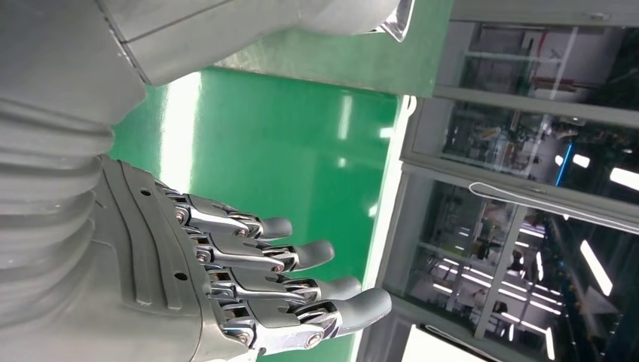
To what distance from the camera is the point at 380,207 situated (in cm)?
79.6

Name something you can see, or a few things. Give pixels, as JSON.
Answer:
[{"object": "belt", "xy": [286, 150]}]

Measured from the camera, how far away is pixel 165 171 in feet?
0.818
